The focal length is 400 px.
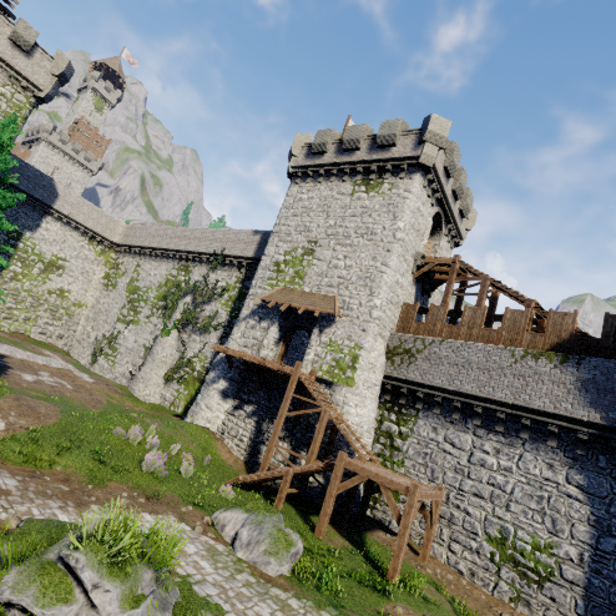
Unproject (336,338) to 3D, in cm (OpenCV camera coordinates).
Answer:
(152, 169, 2318)

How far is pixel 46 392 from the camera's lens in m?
23.2

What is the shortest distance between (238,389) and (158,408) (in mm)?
9341

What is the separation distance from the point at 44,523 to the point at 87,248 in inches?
1571

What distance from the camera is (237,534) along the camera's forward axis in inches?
502

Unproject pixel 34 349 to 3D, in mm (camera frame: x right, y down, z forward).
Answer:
(-23776, 3585, 32777)

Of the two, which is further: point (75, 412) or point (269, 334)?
point (269, 334)

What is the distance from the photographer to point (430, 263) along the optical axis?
25699 mm

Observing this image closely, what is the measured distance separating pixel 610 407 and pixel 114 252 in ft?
148

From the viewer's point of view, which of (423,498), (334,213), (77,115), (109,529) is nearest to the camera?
(109,529)

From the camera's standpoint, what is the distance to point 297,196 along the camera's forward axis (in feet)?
94.9

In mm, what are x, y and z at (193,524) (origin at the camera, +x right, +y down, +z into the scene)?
(-3785, 7070, 13095)

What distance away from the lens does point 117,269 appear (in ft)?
141

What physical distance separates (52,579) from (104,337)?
120ft

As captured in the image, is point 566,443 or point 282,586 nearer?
point 282,586

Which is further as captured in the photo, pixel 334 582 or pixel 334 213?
pixel 334 213

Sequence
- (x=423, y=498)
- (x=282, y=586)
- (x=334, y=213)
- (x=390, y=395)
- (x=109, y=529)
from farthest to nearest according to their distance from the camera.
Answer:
(x=334, y=213) > (x=390, y=395) > (x=423, y=498) > (x=282, y=586) > (x=109, y=529)

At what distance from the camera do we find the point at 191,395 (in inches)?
1215

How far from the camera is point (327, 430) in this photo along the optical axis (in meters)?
21.1

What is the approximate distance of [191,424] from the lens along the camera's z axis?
2326 centimetres

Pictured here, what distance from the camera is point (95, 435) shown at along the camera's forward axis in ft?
52.3

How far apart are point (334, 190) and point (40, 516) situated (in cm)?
2378

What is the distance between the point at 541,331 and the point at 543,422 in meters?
4.69
